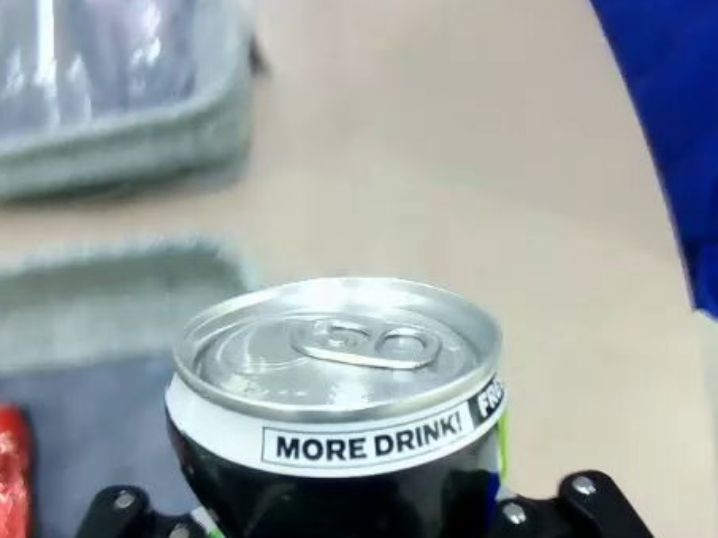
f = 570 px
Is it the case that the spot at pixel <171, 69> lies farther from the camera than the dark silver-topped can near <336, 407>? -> Yes
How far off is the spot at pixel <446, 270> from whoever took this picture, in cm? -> Roughly 37.1 cm
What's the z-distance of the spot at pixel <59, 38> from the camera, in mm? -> Roughly 336 mm
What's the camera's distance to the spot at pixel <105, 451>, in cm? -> Roughly 29.3 cm
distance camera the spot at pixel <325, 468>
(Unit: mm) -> Roughly 89 mm
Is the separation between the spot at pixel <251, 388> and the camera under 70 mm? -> No
